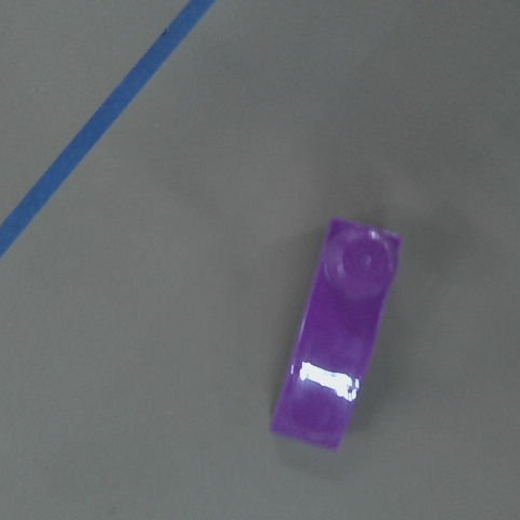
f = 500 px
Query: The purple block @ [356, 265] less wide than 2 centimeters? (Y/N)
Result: N
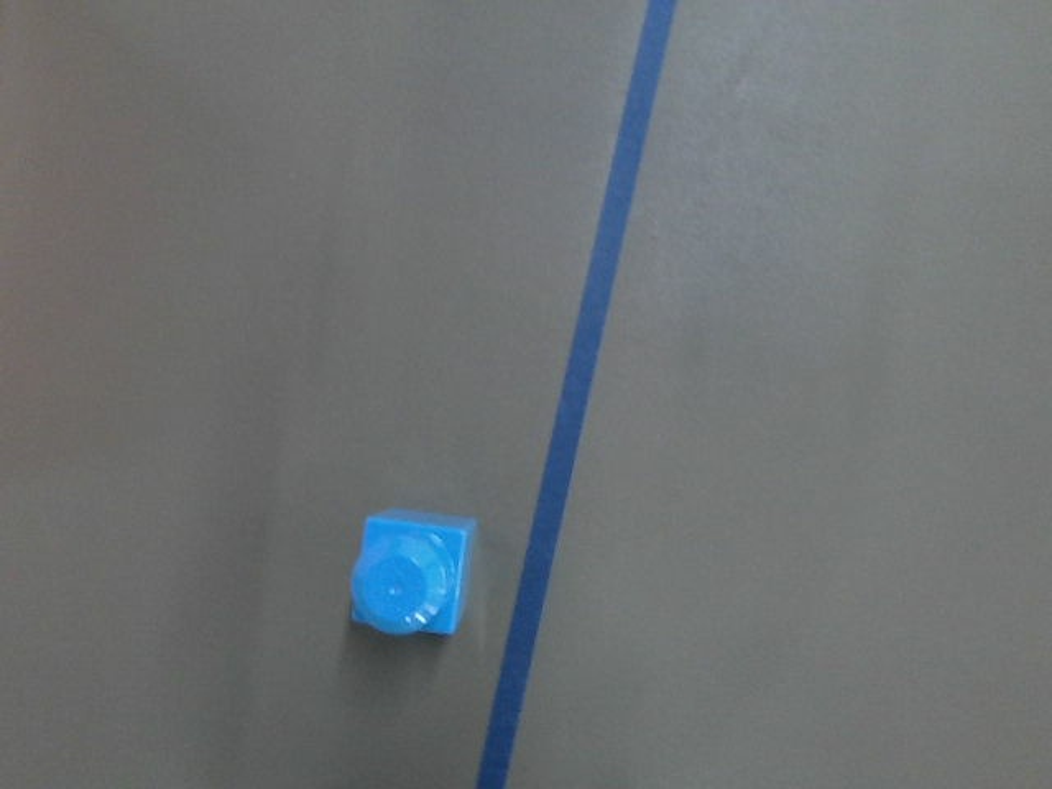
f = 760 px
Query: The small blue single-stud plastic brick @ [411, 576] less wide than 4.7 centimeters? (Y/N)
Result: Y
